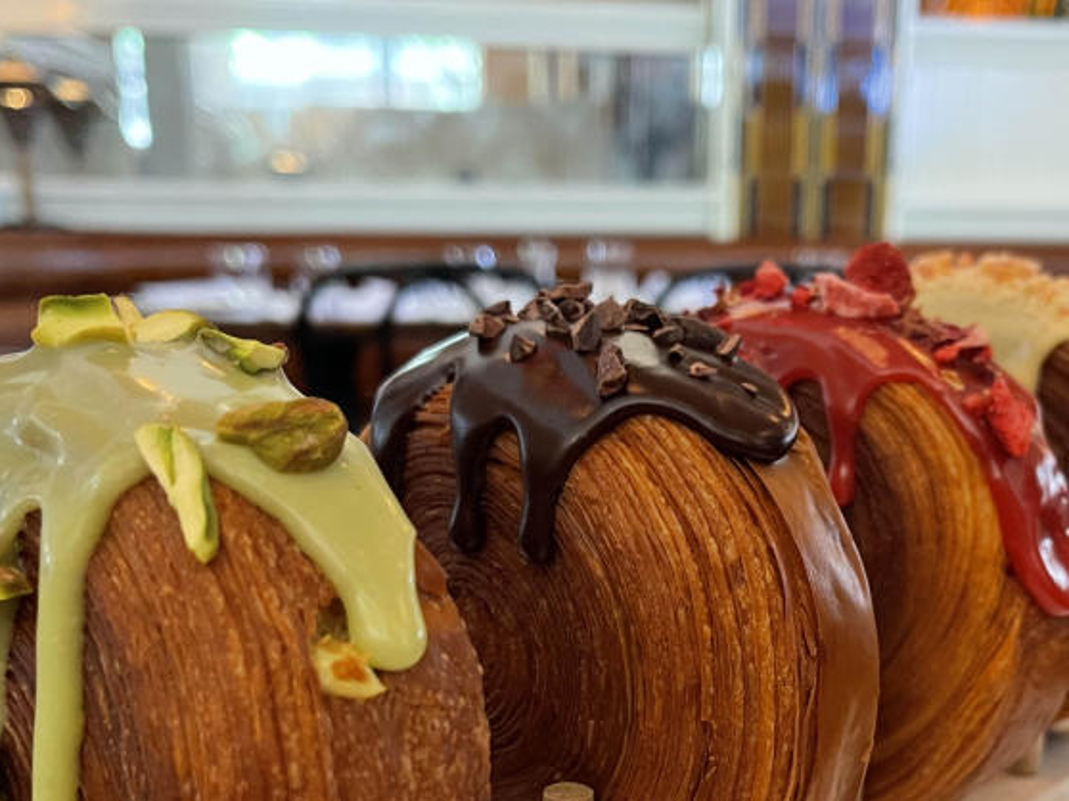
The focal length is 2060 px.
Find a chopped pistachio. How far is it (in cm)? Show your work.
Pixel: (182, 483)
Edge pixels: (154, 422), (213, 554)
Size in pixels = sqrt((213 - 154)^2 + (554 - 422)^2) = 145 px
Physical size: about 1.7 cm
Depth = focal length * physical size / size in pixels = 2060 * 1.7 / 145 = 24.2 cm
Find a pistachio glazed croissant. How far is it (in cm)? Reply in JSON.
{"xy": [161, 742], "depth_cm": 23.8}
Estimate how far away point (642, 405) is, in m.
0.305
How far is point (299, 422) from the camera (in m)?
0.245
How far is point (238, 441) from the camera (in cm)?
24.6
